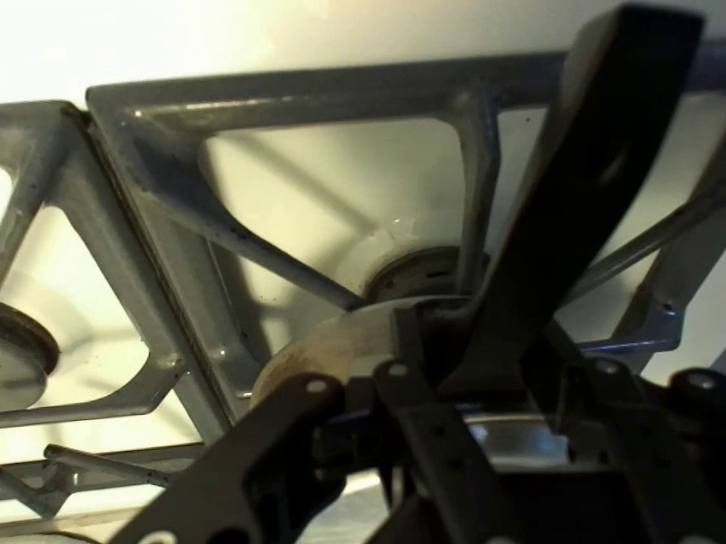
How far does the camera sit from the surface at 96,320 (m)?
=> 0.268 metres
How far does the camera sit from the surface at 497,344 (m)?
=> 0.134 metres
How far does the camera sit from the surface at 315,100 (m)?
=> 0.163 metres
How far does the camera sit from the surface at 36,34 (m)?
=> 0.147 metres
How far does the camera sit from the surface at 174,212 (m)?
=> 0.164 metres
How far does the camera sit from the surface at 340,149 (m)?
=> 0.204 metres
